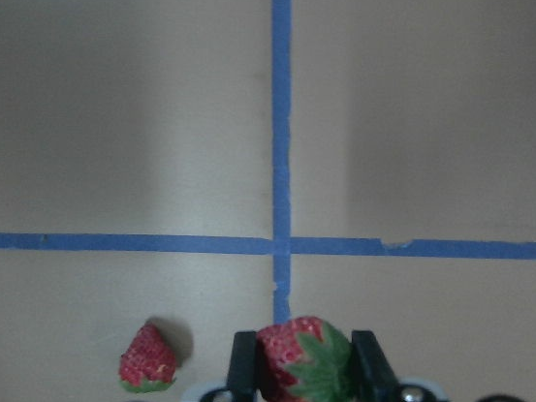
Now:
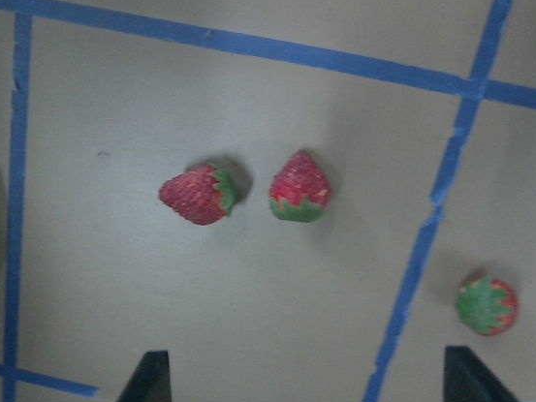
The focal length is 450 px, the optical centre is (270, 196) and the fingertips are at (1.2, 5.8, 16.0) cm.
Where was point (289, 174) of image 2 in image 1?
[129, 356]
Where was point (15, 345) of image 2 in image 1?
out of view
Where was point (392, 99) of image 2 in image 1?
[213, 267]
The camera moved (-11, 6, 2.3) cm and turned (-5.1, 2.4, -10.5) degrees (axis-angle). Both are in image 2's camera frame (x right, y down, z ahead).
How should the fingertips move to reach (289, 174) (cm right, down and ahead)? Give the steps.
In image 1: (129, 356)
Lens distortion: small
With the camera's turn undone = (129, 356) rotated by (5.1, -2.4, 10.5) degrees = (89, 285)
Shift in x = 89 - 289 = -200 px
Pixels from centre = 89 - 270 = -181 px
Depth = (focal length · move right - pixels from centre · move ahead) / shift = (450 · (-11) - (-181) · 2.3) / (-200) = (-4950 - (-416.3)) / (-200) = -4533.7 / (-200) = 22.7 cm
Right of the camera = (x - centre x) · depth / focal length = (289 - 270) · 22.7 / 450 = 1.0 cm
Down from the camera = (y - centre y) · depth / focal length = (174 - 196) · 22.7 / 450 = -1.1 cm
From the fingertips = (right, down, depth) - fingertips = (1.0, -1.1, 22.7) - (1.2, 5.8, 16.0) = (-0.2, -6.9, 6.7) cm
If I closed now, would that point be between the fingertips? no
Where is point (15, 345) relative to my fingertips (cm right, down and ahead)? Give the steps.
In image 1: out of view, so can't triangulate
Estimated depth ≈ 29.5 cm
Right of the camera = (x - centre x) · depth / focal length = (15 - 270) · 29.5 / 450 = -16.7 cm
Down from the camera = (y - centre y) · depth / focal length = (345 - 196) · 29.5 / 450 = 9.8 cm
From the fingertips = (right, down, depth) - fingertips = (-16.7, 9.8, 29.5) - (1.2, 5.8, 16.0) = (-17.9, 4.0, 13.5) cm
If I closed now, would that point be between the fingertips? no
